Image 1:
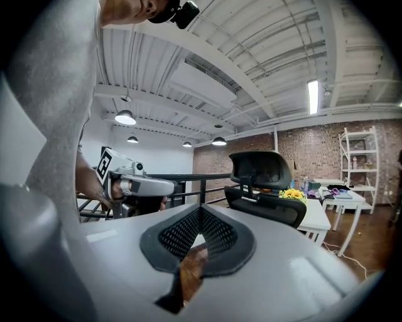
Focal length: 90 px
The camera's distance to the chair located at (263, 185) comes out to 1.2 ft.
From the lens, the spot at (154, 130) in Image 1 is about 17.6 ft away.
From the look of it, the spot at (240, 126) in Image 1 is 14.0 ft from the camera.
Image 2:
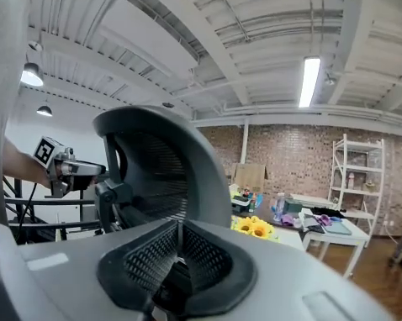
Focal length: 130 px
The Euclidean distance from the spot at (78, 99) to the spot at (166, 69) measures 14.9 ft.
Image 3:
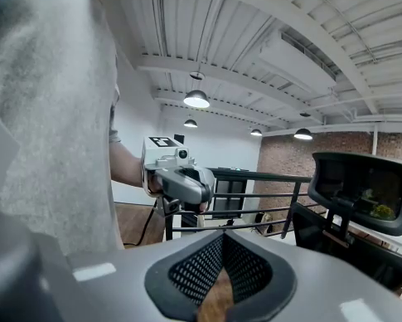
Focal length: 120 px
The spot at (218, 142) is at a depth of 21.4 ft.
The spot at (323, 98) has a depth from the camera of 7.0 ft.
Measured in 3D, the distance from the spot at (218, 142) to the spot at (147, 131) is 11.3 ft.
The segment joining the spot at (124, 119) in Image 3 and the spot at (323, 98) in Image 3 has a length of 16.6 ft.
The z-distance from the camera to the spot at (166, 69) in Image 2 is 6.2 ft.
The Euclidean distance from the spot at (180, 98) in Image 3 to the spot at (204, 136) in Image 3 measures 8.2 ft.
